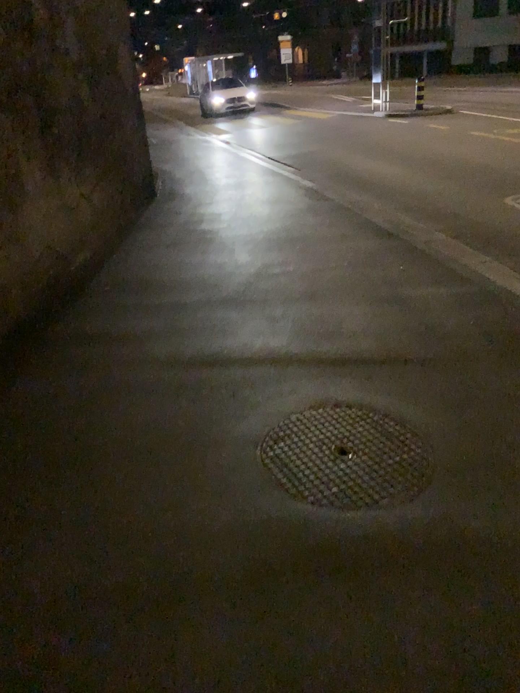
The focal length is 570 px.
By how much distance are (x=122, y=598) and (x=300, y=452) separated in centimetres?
93

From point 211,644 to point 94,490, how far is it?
34.0 inches

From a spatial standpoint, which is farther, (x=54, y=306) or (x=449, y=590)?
(x=54, y=306)

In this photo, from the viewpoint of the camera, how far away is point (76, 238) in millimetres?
4914

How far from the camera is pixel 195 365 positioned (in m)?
3.15

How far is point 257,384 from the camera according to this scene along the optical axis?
2930 millimetres

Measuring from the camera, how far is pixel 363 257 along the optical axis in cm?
480

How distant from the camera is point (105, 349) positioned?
341 cm

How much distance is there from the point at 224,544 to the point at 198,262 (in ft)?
10.6

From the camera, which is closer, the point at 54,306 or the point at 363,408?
the point at 363,408

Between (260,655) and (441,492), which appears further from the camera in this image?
(441,492)

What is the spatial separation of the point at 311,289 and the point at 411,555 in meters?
2.54

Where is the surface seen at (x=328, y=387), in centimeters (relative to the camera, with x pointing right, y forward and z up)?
(35, 288, -24)

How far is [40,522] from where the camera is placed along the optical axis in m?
2.10

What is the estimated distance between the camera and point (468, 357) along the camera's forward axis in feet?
10.1

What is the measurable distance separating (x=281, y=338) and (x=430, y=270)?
1653 mm

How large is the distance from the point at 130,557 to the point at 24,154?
3278mm

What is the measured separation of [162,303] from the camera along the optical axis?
4.05 metres

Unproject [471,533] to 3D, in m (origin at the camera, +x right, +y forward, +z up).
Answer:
(0.71, 1.93, -0.65)

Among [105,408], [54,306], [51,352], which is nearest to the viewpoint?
[105,408]

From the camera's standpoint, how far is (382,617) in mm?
1646

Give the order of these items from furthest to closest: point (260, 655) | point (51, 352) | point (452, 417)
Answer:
point (51, 352)
point (452, 417)
point (260, 655)

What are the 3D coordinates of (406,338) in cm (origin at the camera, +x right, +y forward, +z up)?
(86, 334, 0)
